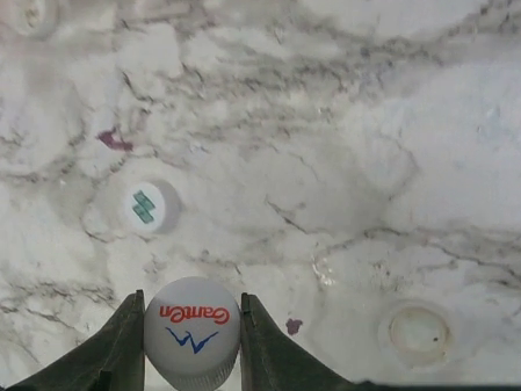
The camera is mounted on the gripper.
Does the white cap at pixel [150, 202] measure less than 6.4cm in width? (yes/no) -> Yes.
Determine whether the white cap at pixel [150, 202] must move left or right to become horizontally centred in the image. -> Right.
